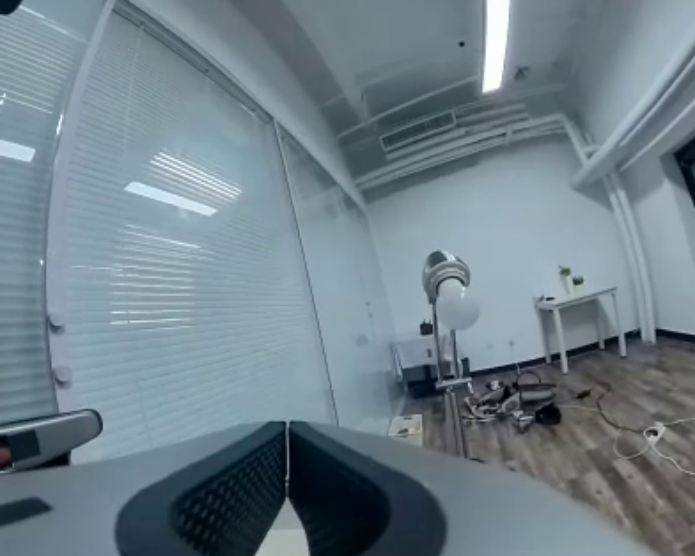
pixel column 256, row 77 distance from lens (feet) = 4.6
depth of pixel column 50, row 218 (feet) = 1.0
camera-nearest of pixel column 149, row 91 and pixel column 364, row 247 = pixel column 149, row 91
